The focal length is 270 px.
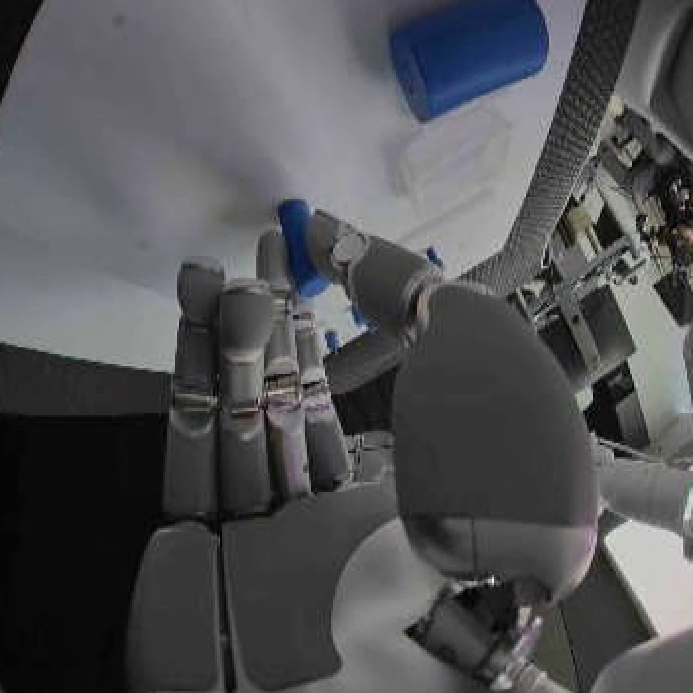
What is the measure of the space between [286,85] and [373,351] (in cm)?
44.7

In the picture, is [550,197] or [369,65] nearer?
[369,65]

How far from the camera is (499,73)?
0.068m

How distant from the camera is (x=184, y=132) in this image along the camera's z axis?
0.078m

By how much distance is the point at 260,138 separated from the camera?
96 millimetres

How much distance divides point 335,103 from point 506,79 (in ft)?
0.237

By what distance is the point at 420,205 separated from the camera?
0.167m

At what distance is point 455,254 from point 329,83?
22.2cm

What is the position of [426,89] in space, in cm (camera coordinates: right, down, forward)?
(2.7, -7.2, 7.2)

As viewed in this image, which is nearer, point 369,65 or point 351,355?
point 369,65

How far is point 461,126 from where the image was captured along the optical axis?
122 millimetres

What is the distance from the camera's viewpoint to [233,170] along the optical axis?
0.102 meters

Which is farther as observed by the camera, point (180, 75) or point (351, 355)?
point (351, 355)

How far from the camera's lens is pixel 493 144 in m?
0.142

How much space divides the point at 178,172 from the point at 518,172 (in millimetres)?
245

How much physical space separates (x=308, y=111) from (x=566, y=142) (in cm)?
24.2

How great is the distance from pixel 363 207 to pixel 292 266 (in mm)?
71

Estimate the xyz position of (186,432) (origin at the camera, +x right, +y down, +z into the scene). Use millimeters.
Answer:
(-52, 23, 76)

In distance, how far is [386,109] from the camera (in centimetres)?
10.5

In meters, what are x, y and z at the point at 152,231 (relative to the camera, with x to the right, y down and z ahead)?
(-0.096, -0.044, 0.105)

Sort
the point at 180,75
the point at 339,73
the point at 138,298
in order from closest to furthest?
1. the point at 180,75
2. the point at 339,73
3. the point at 138,298

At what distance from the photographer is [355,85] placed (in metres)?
0.091

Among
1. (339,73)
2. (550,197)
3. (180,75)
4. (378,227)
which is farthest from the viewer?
(550,197)
